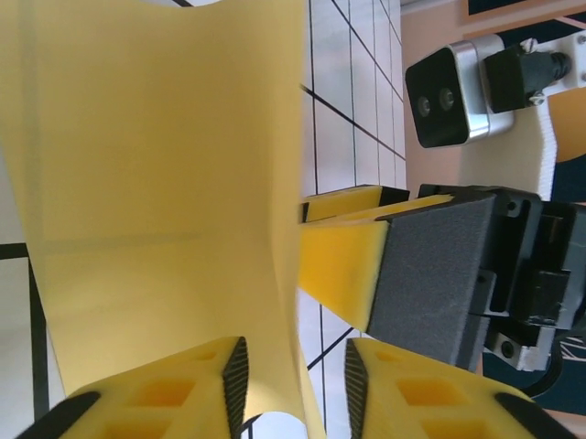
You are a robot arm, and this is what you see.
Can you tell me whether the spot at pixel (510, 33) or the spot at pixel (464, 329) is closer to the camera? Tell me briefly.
The spot at pixel (464, 329) sits closer.
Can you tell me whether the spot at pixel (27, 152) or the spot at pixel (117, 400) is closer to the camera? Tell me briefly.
The spot at pixel (117, 400) sits closer.
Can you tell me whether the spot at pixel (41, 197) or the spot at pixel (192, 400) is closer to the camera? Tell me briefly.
The spot at pixel (192, 400) sits closer.
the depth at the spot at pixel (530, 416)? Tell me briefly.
About 57 mm.
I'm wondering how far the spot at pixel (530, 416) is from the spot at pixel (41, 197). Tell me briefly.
About 124 mm, straight-line.
